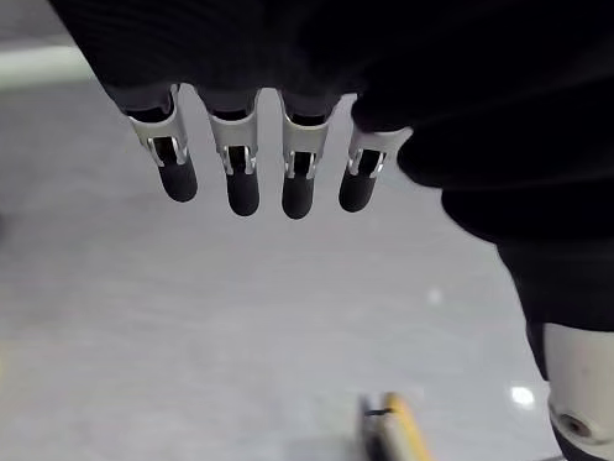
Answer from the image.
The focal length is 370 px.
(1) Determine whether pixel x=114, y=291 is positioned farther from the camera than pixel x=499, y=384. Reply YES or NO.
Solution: YES
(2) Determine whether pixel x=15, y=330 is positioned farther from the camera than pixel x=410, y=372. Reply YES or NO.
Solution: YES
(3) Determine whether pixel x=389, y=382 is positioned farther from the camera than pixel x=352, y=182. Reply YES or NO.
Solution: YES
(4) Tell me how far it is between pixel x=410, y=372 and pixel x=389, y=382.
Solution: Approx. 5cm
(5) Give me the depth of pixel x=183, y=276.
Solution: Approx. 96cm
